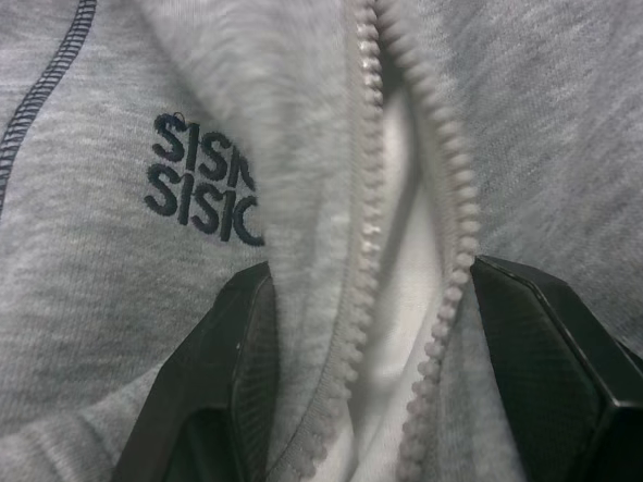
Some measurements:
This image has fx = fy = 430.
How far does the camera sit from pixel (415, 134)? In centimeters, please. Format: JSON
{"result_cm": 9.4}

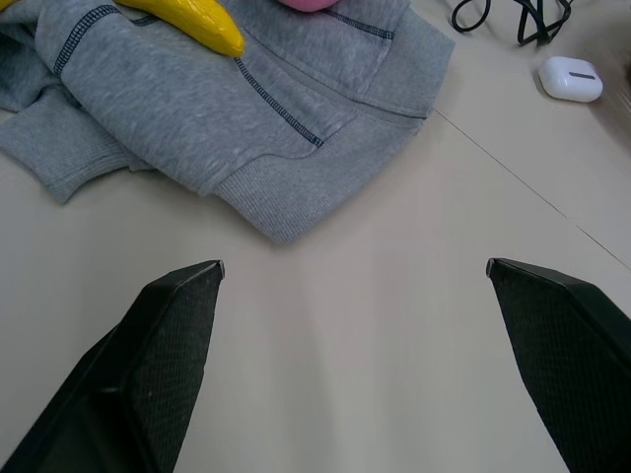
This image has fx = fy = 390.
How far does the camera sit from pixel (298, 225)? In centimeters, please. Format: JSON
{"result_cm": 19.9}

